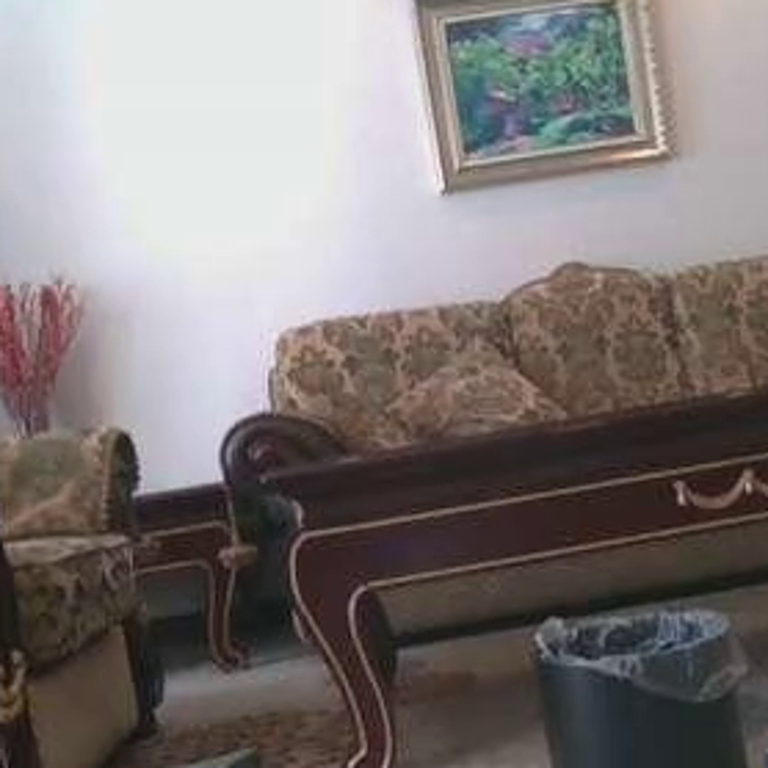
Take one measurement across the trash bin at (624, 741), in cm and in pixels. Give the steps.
Physical size ≈ 19.5 cm
Edge pixels: (552, 749), (738, 729)
Apparent size = √((738 − 552)² + (749 − 729)²) = 187 px
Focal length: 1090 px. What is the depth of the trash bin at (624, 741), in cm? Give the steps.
Distance = focal length × physical size ÷ apparent size = 1090 × 19.5 ÷ 187 = 113.7 cm
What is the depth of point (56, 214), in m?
3.612
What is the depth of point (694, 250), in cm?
377.8
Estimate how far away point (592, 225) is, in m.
3.749
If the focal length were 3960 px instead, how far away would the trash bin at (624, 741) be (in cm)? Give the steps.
Distance = focal length × physical size ÷ apparent size = 3960 × 19.5 ÷ 187 = 412.9 cm
